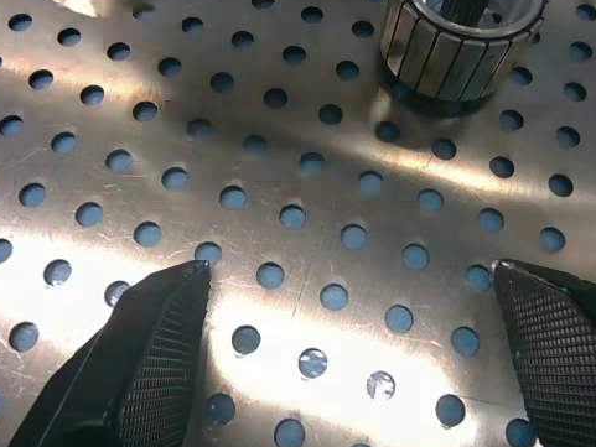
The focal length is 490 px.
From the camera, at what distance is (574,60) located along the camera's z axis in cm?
14.5

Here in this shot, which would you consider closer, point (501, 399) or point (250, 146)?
point (501, 399)

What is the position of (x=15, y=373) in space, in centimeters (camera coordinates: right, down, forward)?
(-5.9, 3.1, 10.0)

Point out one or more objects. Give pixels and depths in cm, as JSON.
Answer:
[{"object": "rollers", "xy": [468, 16], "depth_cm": 12.0}]

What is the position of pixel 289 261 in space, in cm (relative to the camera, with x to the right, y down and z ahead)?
(-0.2, 0.9, 11.3)

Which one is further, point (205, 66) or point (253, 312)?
point (205, 66)

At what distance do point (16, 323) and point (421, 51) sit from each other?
0.370 feet

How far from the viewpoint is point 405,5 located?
0.380 ft

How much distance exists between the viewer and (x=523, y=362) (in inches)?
3.53

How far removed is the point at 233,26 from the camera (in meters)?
0.142

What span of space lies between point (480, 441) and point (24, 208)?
114 millimetres

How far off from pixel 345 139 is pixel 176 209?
4.7 cm

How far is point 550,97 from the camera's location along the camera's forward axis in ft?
0.451

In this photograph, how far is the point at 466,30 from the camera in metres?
0.113

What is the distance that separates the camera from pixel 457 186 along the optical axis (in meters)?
0.124

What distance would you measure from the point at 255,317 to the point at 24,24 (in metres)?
0.110

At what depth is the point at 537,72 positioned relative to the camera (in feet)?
0.463
